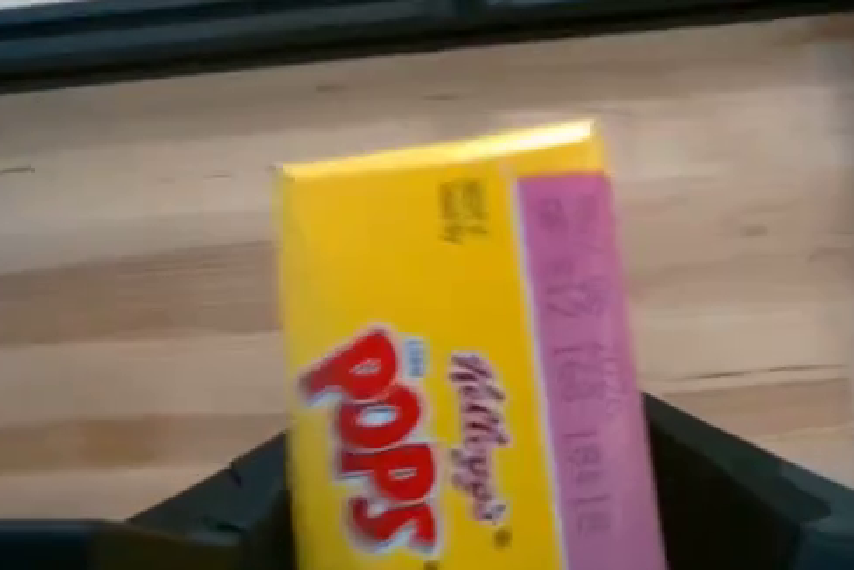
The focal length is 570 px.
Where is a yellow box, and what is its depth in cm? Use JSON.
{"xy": [309, 490], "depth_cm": 6.6}
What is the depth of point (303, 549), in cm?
6.6
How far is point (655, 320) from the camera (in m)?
0.186
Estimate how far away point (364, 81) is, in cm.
20.5
